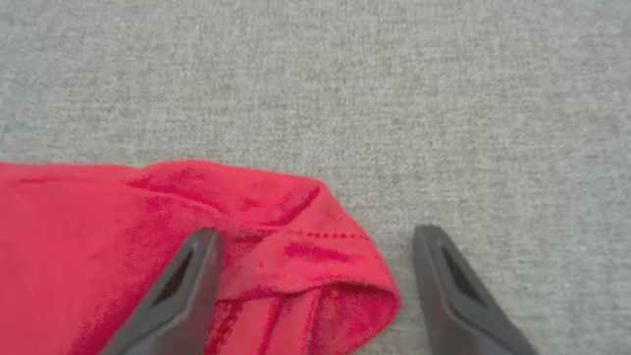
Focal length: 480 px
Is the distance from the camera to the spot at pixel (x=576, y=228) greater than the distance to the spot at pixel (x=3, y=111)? no
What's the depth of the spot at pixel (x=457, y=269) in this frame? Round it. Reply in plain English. Somewhere near 9 centimeters.
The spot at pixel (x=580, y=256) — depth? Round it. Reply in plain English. 10 centimeters from the camera.
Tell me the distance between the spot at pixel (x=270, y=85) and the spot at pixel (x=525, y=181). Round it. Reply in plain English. 7 centimeters
